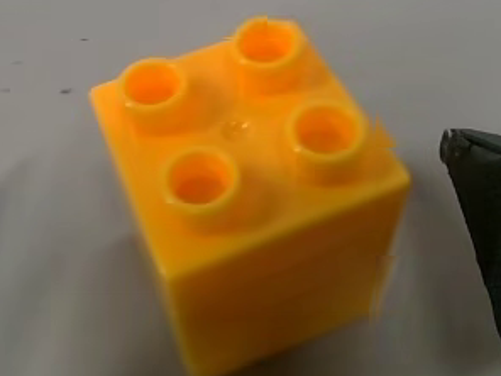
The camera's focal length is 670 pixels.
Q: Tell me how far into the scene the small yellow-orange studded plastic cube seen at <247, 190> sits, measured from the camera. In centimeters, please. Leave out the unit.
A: 8.2
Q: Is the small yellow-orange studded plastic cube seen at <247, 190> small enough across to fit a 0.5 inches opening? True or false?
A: false
